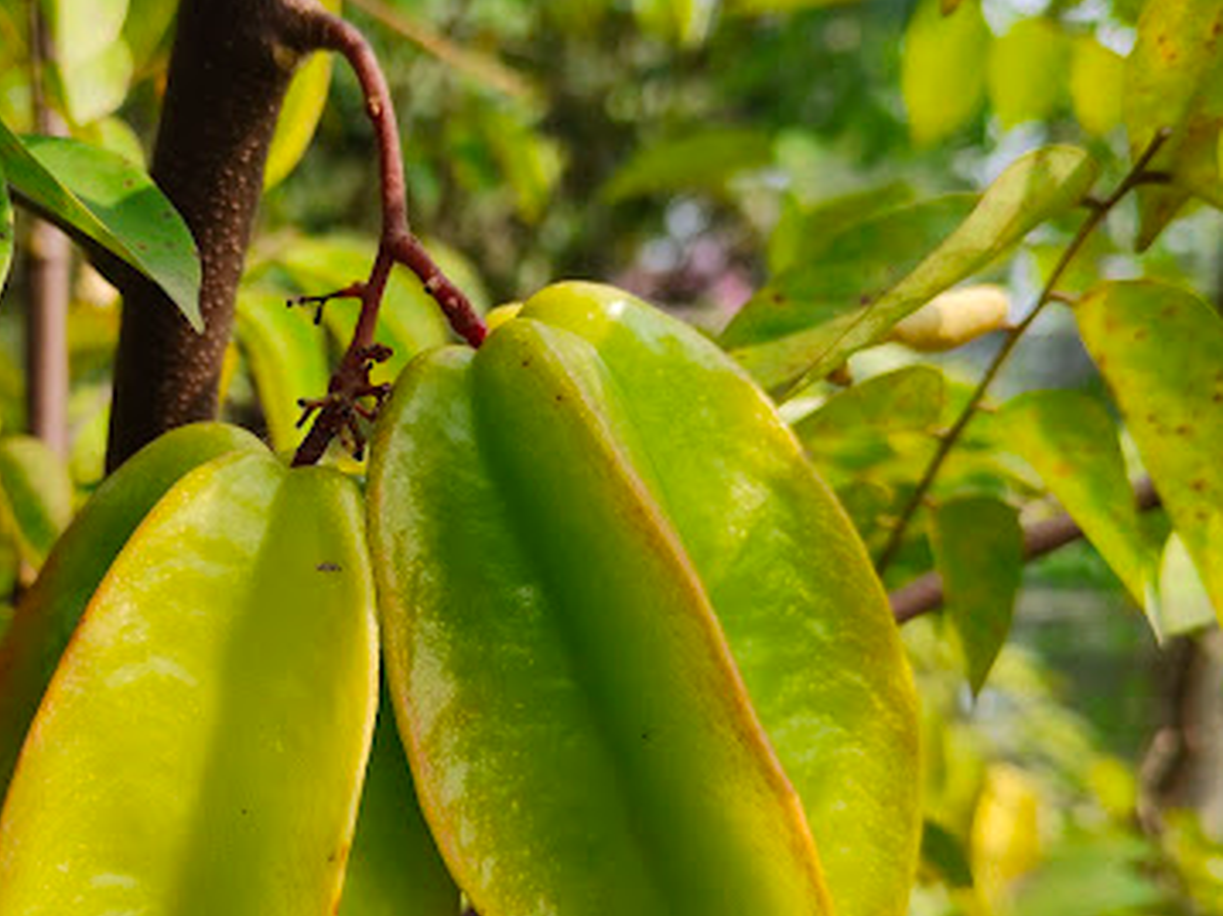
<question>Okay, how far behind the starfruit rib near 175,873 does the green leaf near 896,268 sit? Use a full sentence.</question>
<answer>Compared with the starfruit rib near 175,873, the green leaf near 896,268 is farther from the lens by 7.3 centimetres.</answer>
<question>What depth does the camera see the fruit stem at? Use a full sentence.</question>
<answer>The fruit stem lies at roughly 35.0 centimetres from the camera.</answer>
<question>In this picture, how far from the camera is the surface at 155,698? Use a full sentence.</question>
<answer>The surface at 155,698 has a depth from the camera of 32.1 centimetres.</answer>
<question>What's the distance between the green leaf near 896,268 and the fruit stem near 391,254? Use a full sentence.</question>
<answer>Between the green leaf near 896,268 and the fruit stem near 391,254, the distance is 8.0 centimetres.</answer>
